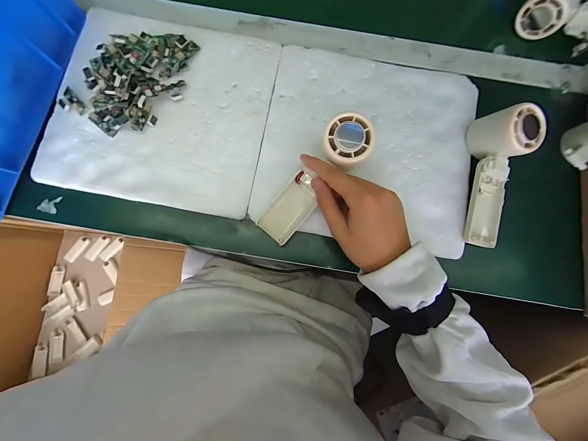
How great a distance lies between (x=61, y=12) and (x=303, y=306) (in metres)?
0.509

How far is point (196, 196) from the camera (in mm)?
312

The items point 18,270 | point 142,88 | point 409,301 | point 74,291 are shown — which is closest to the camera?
point 409,301

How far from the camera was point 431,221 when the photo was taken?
314 mm

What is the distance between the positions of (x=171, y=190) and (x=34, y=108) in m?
0.208

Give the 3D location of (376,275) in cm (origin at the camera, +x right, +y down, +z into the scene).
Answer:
(8.5, 5.6, 25.7)

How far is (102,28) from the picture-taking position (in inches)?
12.93

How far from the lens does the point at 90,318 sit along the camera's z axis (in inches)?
35.69

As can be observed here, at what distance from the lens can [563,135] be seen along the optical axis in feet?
1.111

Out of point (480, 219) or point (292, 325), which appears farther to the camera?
point (292, 325)

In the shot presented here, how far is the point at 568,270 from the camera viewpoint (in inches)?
13.12

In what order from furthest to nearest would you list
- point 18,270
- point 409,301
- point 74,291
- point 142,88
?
point 74,291, point 18,270, point 142,88, point 409,301

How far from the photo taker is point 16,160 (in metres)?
0.312

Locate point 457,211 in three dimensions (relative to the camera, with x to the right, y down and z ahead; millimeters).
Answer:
(208, -11, 317)

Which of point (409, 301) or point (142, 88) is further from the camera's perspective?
point (142, 88)

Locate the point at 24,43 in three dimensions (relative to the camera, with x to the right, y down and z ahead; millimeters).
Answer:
(-311, -204, 288)

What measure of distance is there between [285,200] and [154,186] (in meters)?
0.162

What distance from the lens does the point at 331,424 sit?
0.251 metres

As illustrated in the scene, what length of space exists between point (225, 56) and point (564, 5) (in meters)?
0.439

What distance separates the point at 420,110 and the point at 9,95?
501mm

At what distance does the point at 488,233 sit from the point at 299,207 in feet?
0.769

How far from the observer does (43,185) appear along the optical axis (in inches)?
12.33

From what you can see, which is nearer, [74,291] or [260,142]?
[260,142]
